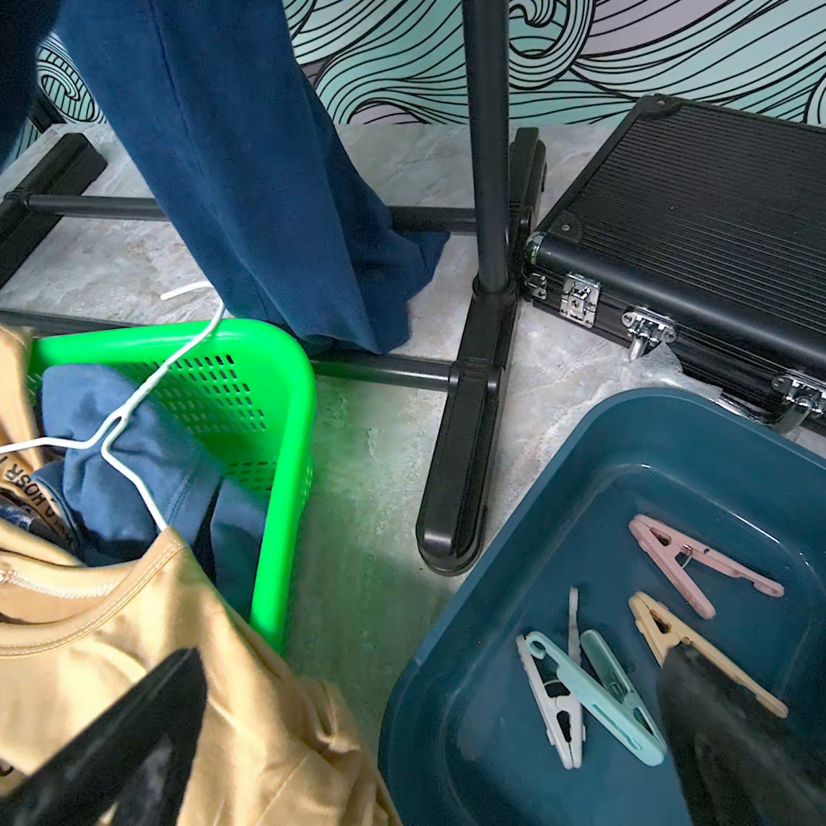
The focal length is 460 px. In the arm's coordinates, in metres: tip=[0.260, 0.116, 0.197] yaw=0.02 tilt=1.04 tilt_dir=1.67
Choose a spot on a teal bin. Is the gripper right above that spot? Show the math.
Teal bin: pixel (464, 644)
Going straight down, the gripper lands at: (469, 707)
Error right in the picture ~ 0.000 m
Error up in the picture ~ 0.026 m
Picture right, in the arm's axes = (cos(yaw), sin(yaw)) = (cos(0.02), sin(0.02)) = (1.000, 0.020)
Picture up, in the arm's axes = (-sin(yaw), cos(yaw)) = (-0.020, 1.000)
Move = error right * picture right + error up * picture up = 0.000 * (1.000, 0.020) + 0.026 * (-0.020, 1.000) = (-0.001, 0.026) m
Target = tip + move = (0.260, 0.116) + (-0.001, 0.026) = (0.259, 0.142) m
Length of the move = sqrt((-0.001)**2 + 0.026**2) = 0.026 m
Lined up (within 0.02 m)? 0.026 >= 0.02, so no
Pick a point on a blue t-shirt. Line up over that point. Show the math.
Blue t-shirt: pixel (135, 458)
Going straight down, the gripper lands at: (469, 707)
Error right in the picture ~ -0.180 m
Error up in the picture ~ 0.110 m
Picture right, in the arm's axes = (cos(yaw), sin(yaw)) = (cos(0.02), sin(0.02)) = (1.000, 0.020)
Picture up, in the arm's axes = (-sin(yaw), cos(yaw)) = (-0.020, 1.000)
Move = error right * picture right + error up * picture up = -0.180 * (1.000, 0.020) + 0.110 * (-0.020, 1.000) = (-0.182, 0.106) m
Target = tip + move = (0.260, 0.116) + (-0.182, 0.106) = (0.078, 0.222) m
Length of the move = sqrt((-0.182)**2 + 0.106**2) = 0.211 m
Lined up before the move (within 0.02 m)? 0.211 >= 0.02, so no
